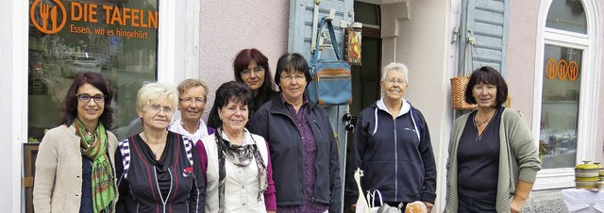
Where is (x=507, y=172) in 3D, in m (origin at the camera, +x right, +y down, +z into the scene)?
(1.25, 0.41, 3.65)

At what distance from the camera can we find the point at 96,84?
2.90 meters

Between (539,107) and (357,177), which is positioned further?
(539,107)

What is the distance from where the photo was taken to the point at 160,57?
421 centimetres

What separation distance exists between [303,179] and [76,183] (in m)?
1.25

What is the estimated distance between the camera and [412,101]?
5.89 m

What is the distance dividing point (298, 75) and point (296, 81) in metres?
0.04

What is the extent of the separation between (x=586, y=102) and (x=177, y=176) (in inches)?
245

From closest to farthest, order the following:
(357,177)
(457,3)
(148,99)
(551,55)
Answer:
1. (148,99)
2. (357,177)
3. (457,3)
4. (551,55)

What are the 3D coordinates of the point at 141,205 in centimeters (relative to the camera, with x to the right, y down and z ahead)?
(-78, 48, 289)

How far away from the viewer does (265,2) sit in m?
4.60

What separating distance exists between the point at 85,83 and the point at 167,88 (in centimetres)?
39

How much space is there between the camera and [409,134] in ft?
12.5

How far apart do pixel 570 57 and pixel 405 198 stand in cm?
453

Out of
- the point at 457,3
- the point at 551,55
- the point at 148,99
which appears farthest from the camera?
the point at 551,55

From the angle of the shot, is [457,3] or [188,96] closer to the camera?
[188,96]

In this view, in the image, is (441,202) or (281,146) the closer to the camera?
(281,146)

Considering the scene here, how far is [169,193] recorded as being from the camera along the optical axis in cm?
291

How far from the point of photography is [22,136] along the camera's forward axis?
11.6 feet

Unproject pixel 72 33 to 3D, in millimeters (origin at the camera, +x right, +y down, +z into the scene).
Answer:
(-1454, -463, 3791)

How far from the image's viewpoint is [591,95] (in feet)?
24.9

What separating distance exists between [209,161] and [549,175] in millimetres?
5221

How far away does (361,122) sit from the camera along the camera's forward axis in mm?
3871
